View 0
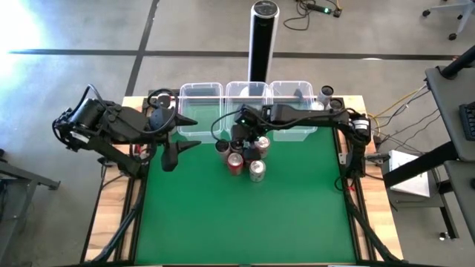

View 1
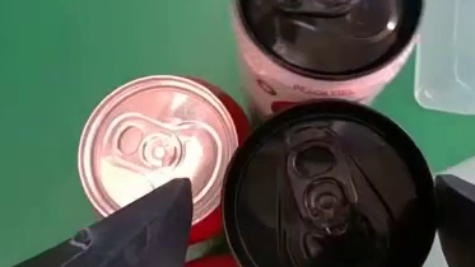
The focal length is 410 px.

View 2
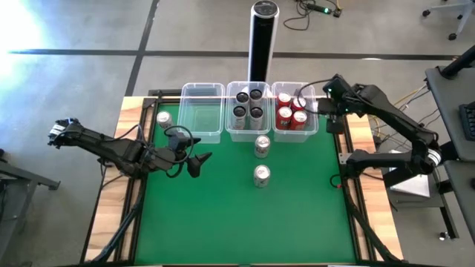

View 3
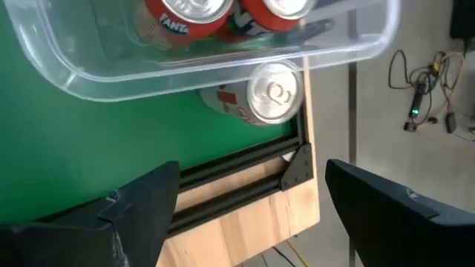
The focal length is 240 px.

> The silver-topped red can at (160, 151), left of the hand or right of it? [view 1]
left
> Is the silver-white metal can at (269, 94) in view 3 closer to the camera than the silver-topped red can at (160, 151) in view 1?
no
